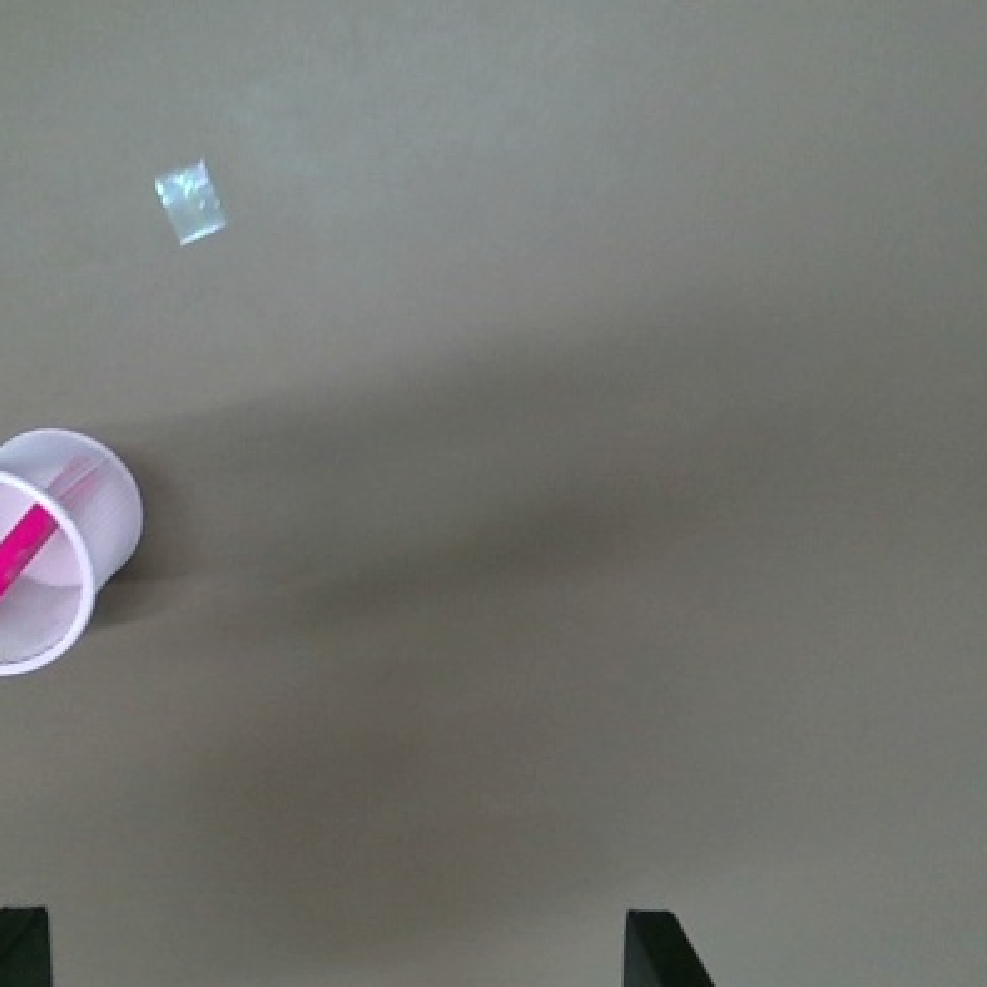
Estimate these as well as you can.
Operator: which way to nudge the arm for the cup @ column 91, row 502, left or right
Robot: left
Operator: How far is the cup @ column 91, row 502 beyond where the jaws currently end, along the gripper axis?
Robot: 26.3 centimeters
